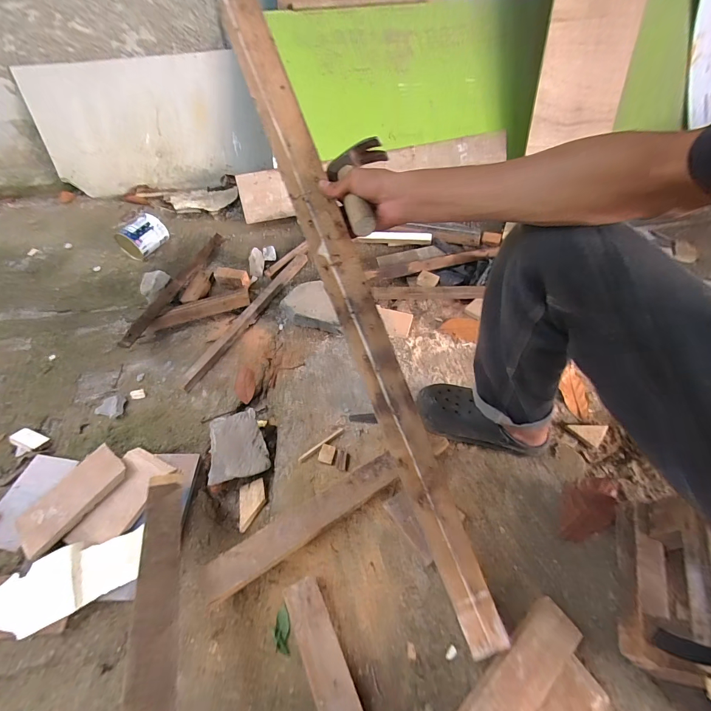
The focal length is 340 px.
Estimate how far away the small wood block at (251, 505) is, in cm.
71.1
